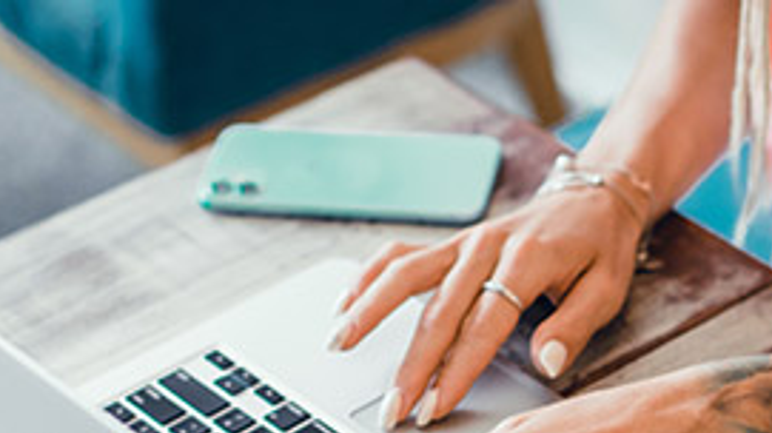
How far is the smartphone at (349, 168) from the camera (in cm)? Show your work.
Edge pixels: (203, 168), (497, 182)
Actual span parallel to the image plane ≈ 14.8 cm
Span in pixels = √((497 − 203)² + (182 − 168)²) = 294 px
Focal length ≈ 3330 px
Distance from the camera = focal length × actual span / span in pixels = 3330 × 14.8 / 294 = 167.6 cm
